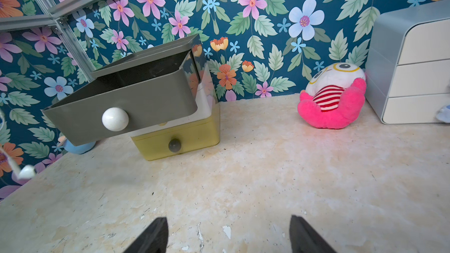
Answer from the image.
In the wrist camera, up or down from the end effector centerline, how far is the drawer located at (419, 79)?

up by 1.3in

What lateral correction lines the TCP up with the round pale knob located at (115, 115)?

left by 5.5in

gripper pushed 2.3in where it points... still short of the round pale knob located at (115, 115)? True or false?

true

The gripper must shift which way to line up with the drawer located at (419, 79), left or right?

right

